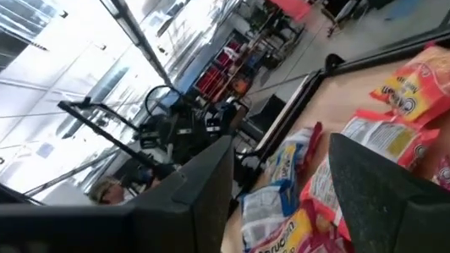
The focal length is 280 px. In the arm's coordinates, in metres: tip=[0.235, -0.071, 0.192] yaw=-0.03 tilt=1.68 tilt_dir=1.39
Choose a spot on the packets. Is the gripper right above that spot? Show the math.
Packets: at (442, 75)
Going straight down, the gripper lands: below the image
Gap right in the image ≈ 0.142 m
Gap up in the image ≈ 0.225 m
Image right, in the arm's axes = (cos(yaw), sin(yaw)) = (cos(-0.03), sin(-0.03)) = (1.000, -0.030)
Image up, in the arm's axes = (-sin(yaw), cos(yaw)) = (0.030, 1.000)
Move = gap right × image right + gap up × image up = 0.142 × (1.000, -0.030) + 0.225 × (0.030, 1.000) = (0.149, 0.221) m
Target = tip + move = (0.235, -0.071) + (0.149, 0.221) = (0.384, 0.150) m
Length of the move = √(0.149² + 0.221²) = 0.267 m
Lined up (within 0.02 m)? 0.267 ≥ 0.02, so no
